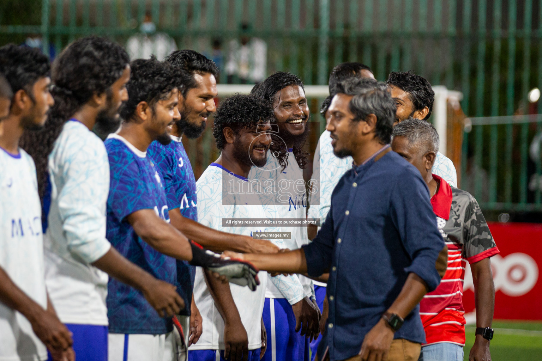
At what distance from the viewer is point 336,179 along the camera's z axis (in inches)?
271

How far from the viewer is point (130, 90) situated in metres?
5.64

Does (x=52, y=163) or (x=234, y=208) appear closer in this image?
(x=52, y=163)

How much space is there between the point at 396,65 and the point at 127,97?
43.3 ft

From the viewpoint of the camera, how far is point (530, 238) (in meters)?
16.8

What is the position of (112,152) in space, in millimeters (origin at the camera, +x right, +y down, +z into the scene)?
(-683, -123, 5328)

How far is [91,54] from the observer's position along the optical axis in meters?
5.08

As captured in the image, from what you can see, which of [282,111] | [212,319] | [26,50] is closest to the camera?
[26,50]

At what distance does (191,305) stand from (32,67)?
232cm

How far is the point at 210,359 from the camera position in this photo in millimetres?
6781

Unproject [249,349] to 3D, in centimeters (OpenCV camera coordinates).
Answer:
(-12, 93, 678)

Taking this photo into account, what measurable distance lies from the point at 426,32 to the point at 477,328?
1274cm

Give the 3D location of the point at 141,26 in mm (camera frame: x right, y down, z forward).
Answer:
(-2013, -2403, 19234)

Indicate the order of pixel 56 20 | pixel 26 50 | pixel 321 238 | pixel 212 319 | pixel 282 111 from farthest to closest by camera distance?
pixel 56 20, pixel 282 111, pixel 212 319, pixel 321 238, pixel 26 50

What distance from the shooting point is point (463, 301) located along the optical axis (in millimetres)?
17109

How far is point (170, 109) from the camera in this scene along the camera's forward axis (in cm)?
571

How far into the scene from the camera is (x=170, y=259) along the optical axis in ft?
18.4

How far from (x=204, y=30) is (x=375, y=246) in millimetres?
14322

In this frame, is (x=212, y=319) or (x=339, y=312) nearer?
(x=339, y=312)

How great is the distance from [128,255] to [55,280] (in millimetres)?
559

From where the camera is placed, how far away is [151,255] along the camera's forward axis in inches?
214

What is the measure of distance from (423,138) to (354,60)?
40.9 ft

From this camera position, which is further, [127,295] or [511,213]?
[511,213]
